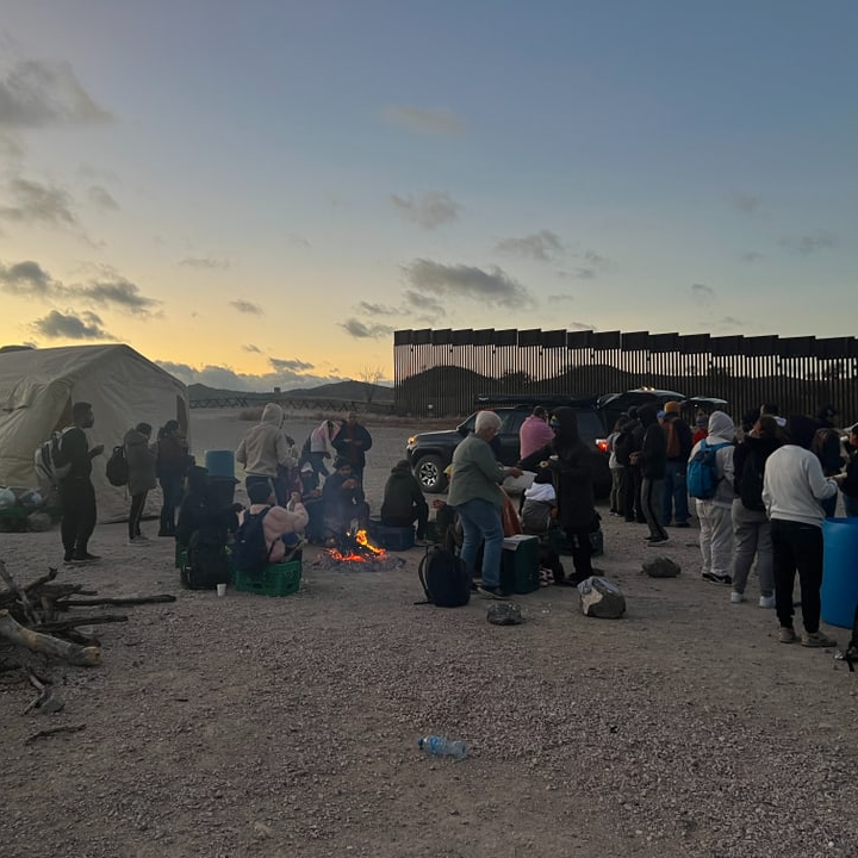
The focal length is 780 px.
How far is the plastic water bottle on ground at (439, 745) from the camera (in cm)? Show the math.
Edges: (417, 742), (467, 751)
Real size ≈ 26.5 cm
Size in pixels = √((467 − 417)² + (751 − 742)²) = 51 px
Distance = focal length × real size ÷ size in pixels = 780 × 26.5 ÷ 51 = 405.3 cm
